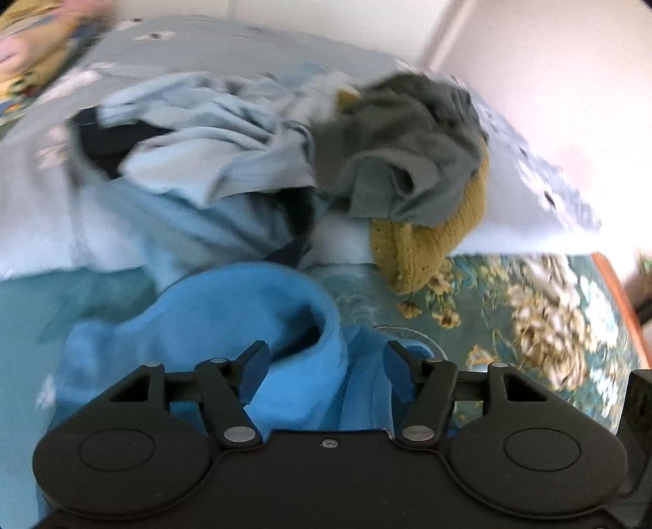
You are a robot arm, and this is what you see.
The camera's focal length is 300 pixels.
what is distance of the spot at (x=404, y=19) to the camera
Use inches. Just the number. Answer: 43.3
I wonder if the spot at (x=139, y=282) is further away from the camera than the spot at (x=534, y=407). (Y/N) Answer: Y
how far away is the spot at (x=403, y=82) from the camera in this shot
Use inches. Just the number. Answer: 13.4
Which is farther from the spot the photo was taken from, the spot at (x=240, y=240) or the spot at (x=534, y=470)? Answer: spot at (x=240, y=240)
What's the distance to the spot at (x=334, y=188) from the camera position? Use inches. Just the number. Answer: 10.6
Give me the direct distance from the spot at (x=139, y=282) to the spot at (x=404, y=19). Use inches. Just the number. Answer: 64.1
